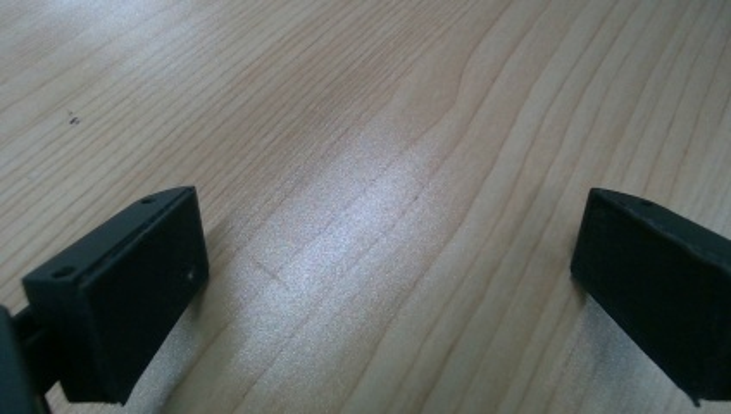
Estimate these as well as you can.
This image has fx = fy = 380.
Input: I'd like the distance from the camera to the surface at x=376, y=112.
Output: 5 in
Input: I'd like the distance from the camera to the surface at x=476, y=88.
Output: 5 in
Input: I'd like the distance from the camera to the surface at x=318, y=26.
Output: 5 in
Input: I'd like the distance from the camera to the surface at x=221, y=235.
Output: 4 in
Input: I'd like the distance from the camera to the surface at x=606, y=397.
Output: 3 in
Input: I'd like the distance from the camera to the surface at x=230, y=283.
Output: 4 in
